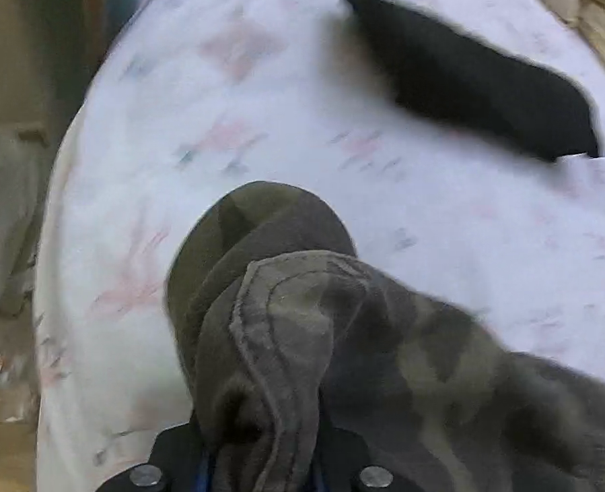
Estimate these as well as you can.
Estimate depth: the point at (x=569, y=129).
Estimated at 13.4 inches.
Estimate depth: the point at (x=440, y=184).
Estimated at 11.2 inches.
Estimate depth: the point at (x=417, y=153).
Estimated at 11.4 inches.
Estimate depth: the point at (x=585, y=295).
Estimated at 12.1 inches.
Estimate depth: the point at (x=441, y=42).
Estimated at 11.5 inches.
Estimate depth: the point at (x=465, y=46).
Estimated at 12.0 inches.
